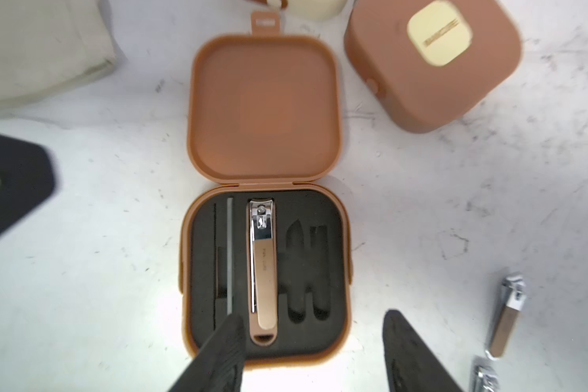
(1) How far should you strafe to line up with the open brown case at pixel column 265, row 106? Tell me briefly.
Solution: My estimate is 3.6 cm to the left.
(2) From the end effector's own viewpoint, up or down to point at the open brown case? Tell me briefly.
Solution: Camera frame says up.
(3) How much approach distance remains between the fingertips and the open brown case? Tell me briefly.
Solution: 13.4 cm more.
